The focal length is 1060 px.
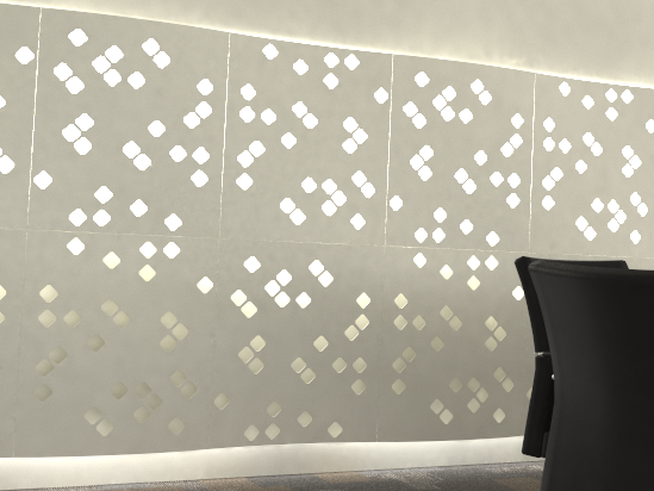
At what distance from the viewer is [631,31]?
411 centimetres

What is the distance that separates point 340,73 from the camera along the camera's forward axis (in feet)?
11.5

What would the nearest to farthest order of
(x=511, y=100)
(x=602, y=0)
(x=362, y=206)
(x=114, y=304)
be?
1. (x=114, y=304)
2. (x=362, y=206)
3. (x=511, y=100)
4. (x=602, y=0)

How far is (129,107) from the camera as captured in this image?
124 inches

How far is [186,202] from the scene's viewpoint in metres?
3.26

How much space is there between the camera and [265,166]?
336cm

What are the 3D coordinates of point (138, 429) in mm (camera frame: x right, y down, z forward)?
(-564, 549, 3185)

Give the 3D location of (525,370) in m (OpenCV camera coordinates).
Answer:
(0.71, 0.44, 3.84)

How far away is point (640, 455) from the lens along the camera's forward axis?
5.63 ft

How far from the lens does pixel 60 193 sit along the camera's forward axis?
10.1ft

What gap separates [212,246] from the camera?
10.8ft

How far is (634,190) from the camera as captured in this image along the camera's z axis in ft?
13.3

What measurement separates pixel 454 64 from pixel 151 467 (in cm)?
168

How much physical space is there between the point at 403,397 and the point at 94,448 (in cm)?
106

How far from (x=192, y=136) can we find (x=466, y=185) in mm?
1065

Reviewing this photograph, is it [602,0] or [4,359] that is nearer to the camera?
[4,359]

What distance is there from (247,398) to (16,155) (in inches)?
41.2

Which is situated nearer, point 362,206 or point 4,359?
point 4,359

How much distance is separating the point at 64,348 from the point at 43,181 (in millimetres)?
496

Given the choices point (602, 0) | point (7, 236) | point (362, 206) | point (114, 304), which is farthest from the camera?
point (602, 0)

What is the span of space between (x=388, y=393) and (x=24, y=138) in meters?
1.46

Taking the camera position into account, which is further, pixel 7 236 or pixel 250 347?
pixel 250 347

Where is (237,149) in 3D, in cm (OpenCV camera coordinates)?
(-28, -30, 332)
